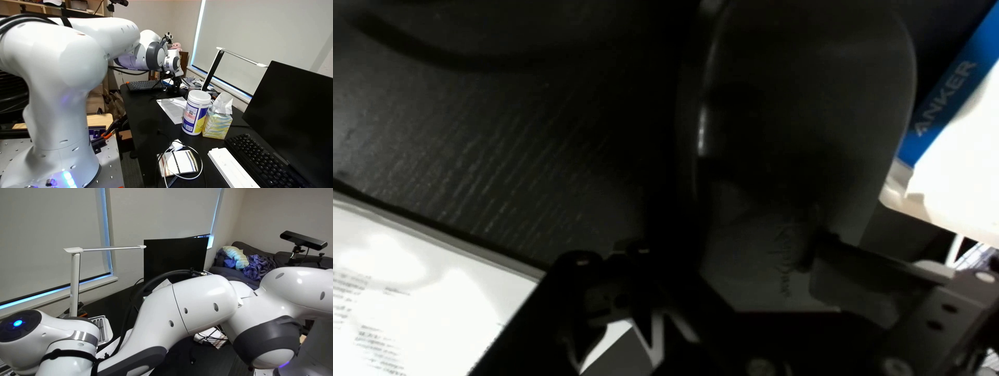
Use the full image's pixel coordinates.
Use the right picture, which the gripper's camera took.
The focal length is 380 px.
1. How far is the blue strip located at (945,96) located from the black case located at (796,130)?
Close to 7.3 centimeters.
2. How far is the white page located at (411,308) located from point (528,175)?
Close to 8.5 centimeters.
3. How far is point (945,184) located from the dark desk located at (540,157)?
Close to 17.0 centimeters.
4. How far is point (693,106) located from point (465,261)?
Close to 11.7 centimeters.
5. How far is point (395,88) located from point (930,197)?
Close to 21.2 centimeters.
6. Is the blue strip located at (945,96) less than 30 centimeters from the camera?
Yes
